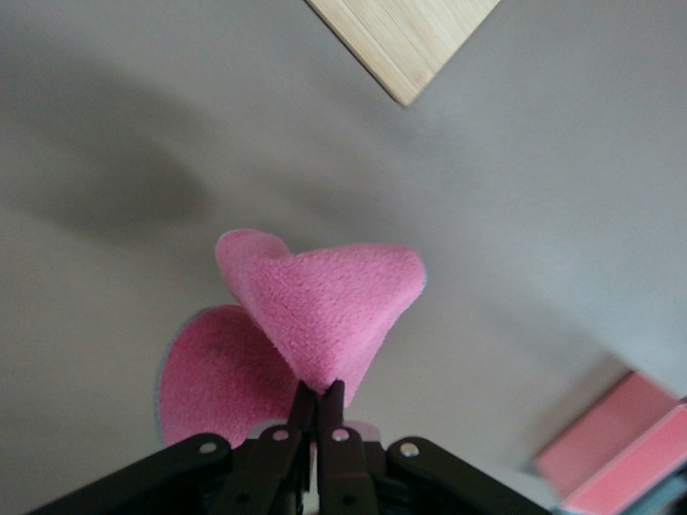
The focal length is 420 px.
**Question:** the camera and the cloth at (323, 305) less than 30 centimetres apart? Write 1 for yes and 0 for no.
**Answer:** 1

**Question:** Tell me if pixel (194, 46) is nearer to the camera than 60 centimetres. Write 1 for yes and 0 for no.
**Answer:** 1

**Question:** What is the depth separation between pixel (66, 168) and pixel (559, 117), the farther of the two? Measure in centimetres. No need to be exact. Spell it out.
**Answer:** fourteen centimetres

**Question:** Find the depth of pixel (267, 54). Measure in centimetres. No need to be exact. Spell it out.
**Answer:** thirty-six centimetres

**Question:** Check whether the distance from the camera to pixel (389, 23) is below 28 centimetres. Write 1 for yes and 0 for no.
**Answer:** 0

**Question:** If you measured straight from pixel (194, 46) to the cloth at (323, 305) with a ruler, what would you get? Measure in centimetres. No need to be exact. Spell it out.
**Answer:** twenty-nine centimetres

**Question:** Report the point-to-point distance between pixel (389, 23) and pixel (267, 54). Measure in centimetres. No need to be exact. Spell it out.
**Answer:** eleven centimetres

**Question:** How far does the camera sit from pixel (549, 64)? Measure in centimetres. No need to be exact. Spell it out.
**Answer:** forty-five centimetres

